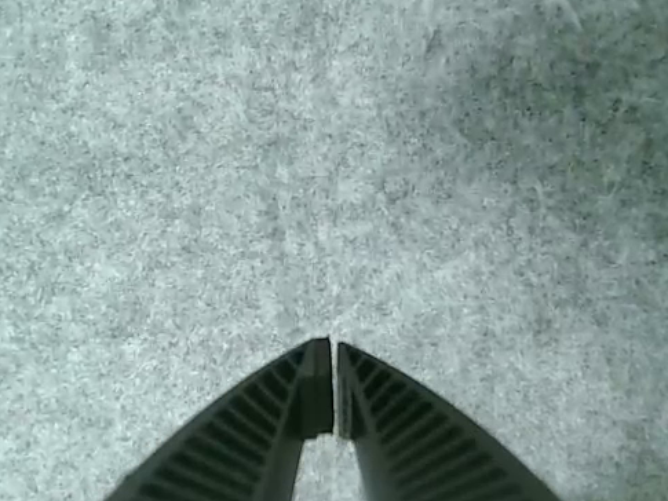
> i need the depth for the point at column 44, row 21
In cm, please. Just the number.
21.8
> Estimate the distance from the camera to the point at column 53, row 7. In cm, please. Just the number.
21.7
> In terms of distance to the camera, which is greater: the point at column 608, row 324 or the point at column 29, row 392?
point at column 29, row 392
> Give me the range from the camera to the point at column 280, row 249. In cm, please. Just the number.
21.7
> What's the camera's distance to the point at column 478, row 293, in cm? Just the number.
20.7
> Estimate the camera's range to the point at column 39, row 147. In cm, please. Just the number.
22.5
